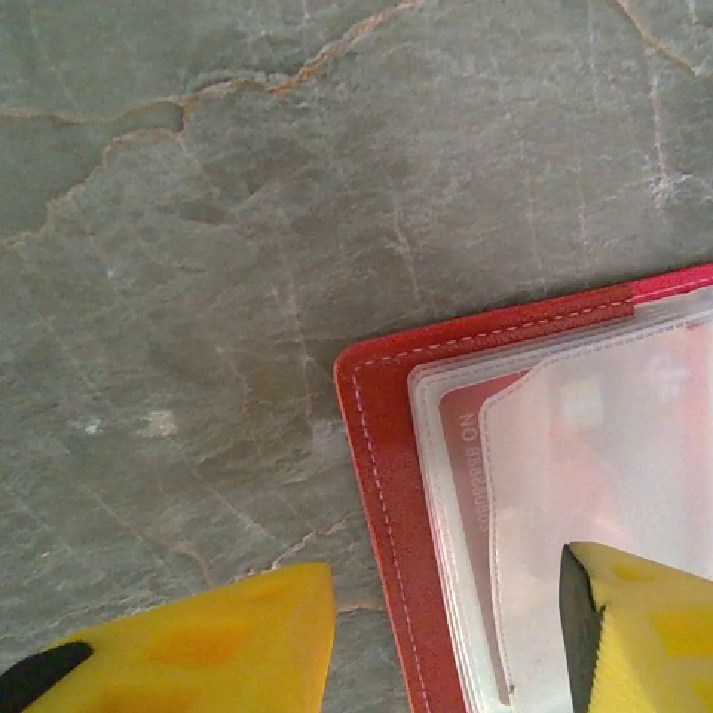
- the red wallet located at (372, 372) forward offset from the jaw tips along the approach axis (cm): 2.4
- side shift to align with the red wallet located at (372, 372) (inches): 0.5 left
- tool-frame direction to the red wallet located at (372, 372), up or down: up
